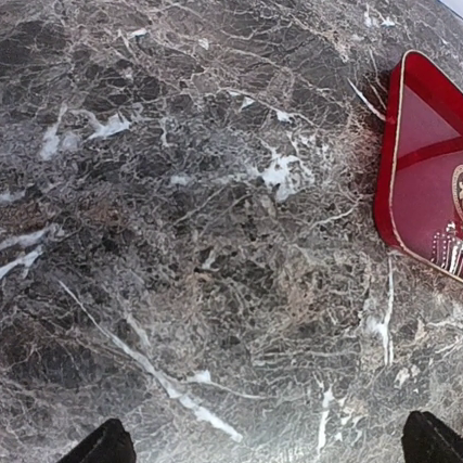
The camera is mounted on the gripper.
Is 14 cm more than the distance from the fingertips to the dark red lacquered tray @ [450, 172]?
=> no
